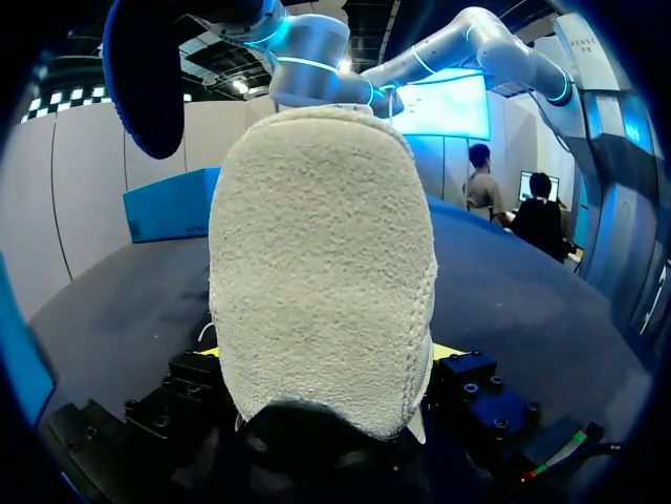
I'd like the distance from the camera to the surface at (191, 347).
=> around 13.6 centimeters
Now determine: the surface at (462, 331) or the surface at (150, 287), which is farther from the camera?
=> the surface at (150, 287)
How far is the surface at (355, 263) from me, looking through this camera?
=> around 4.9 centimeters
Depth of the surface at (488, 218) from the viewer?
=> around 154.0 centimeters
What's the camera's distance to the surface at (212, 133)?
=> around 204.8 centimeters
